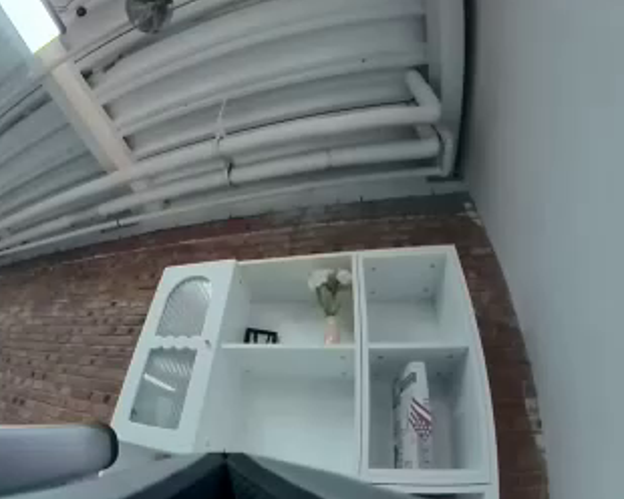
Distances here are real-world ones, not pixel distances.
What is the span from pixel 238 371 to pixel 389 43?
177.8 cm

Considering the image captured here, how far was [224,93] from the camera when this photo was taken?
1.728 m

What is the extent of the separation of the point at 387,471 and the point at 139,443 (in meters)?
0.663

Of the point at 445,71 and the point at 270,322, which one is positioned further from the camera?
the point at 445,71

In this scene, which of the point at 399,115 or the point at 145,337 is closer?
the point at 145,337

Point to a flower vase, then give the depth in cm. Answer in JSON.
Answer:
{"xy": [333, 290], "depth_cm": 99.7}

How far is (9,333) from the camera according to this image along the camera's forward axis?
1.517 meters

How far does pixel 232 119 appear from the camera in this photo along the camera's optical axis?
1832mm

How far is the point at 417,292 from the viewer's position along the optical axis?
3.783 feet

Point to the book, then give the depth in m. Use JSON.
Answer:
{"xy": [413, 411], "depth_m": 0.692}

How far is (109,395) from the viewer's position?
1121mm

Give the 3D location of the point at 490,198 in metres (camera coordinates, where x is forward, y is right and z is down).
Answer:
(1.473, 0.871, -0.260)

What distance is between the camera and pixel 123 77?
1594 mm

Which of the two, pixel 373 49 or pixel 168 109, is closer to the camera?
pixel 373 49

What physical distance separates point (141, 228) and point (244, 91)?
1.178m

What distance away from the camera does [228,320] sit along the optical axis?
0.976 meters

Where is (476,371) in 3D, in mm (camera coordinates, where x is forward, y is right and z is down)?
(728, 430, 291)

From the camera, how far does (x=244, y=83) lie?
5.572ft

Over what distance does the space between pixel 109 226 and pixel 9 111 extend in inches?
54.87
